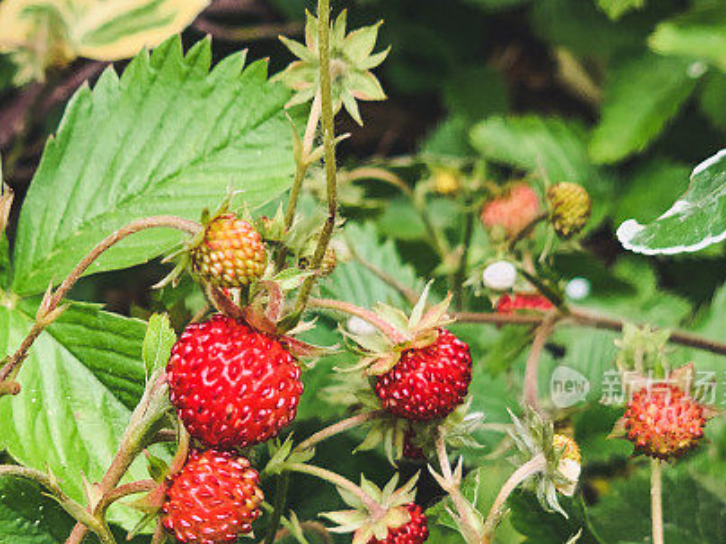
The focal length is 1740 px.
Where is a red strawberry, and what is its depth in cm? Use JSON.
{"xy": [232, 383], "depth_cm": 17.1}
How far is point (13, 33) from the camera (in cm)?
27.9
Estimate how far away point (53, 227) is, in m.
0.233
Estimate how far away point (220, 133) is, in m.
0.234
